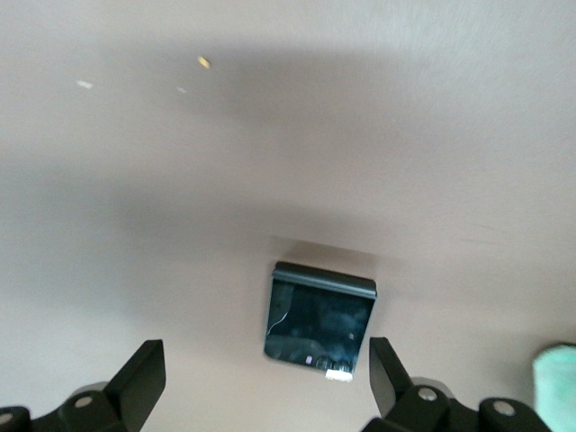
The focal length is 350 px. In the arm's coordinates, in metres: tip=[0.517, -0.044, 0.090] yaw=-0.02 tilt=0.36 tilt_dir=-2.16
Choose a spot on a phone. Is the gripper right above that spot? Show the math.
Phone: at (319, 324)
Spot straight below the gripper: (298, 250)
Error right in the image ≈ 0.017 m
Error up in the image ≈ -0.052 m
Image right, in the arm's axes = (cos(yaw), sin(yaw)) = (cos(-0.02), sin(-0.02)) = (1.000, -0.020)
Image up, in the arm's axes = (-sin(yaw), cos(yaw)) = (0.020, 1.000)
Move = error right · image right + error up · image up = 0.017 · (1.000, -0.020) + (-0.052) · (0.020, 1.000) = (0.016, -0.052) m
Target = tip + move = (0.517, -0.044) + (0.016, -0.052) = (0.533, -0.096) m
Distance to move = √(0.016² + (-0.052)²) = 0.054 m
Lined up (within 0.02 m)? 0.054 ≥ 0.02, so no
